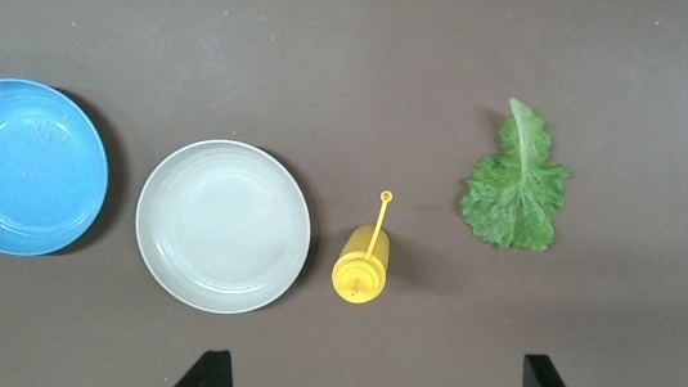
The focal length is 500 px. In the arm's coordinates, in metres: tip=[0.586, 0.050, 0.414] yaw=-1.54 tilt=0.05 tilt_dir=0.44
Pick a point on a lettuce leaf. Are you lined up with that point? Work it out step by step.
Lettuce leaf: at (512, 198)
Spot straight below the gripper: (408, 209)
Error right in the picture ≈ 0.116 m
Error up in the picture ≈ 0.014 m
Picture right, in the arm's axes = (cos(yaw), sin(yaw)) = (cos(-1.54), sin(-1.54)) = (0.031, -1.000)
Picture up, in the arm's axes = (-sin(yaw), cos(yaw)) = (1.000, 0.031)
Move = error right × picture right + error up × picture up = 0.116 × (0.031, -1.000) + 0.014 × (1.000, 0.031) = (0.018, -0.116) m
New position = tip + move = (0.586, 0.050) + (0.018, -0.116) = (0.604, -0.066) m
Length of the move = √(0.018² + (-0.116)²) = 0.117 m
Lined up (within 0.02 m)? 0.117 ≥ 0.02, so no
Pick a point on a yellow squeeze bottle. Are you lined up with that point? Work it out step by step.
Yellow squeeze bottle: at (358, 273)
Spot straight below the gripper: (408, 209)
Error right in the picture ≈ -0.041 m
Error up in the picture ≈ -0.036 m
Picture right, in the arm's axes = (cos(yaw), sin(yaw)) = (cos(-1.54), sin(-1.54)) = (0.031, -1.000)
Picture up, in the arm's axes = (-sin(yaw), cos(yaw)) = (1.000, 0.031)
Move = error right × picture right + error up × picture up = -0.041 × (0.031, -1.000) + (-0.036) × (1.000, 0.031) = (-0.037, 0.040) m
New position = tip + move = (0.586, 0.050) + (-0.037, 0.040) = (0.549, 0.090) m
Length of the move = √((-0.037)² + 0.040²) = 0.054 m
Lined up (within 0.02 m)? 0.054 ≥ 0.02, so no
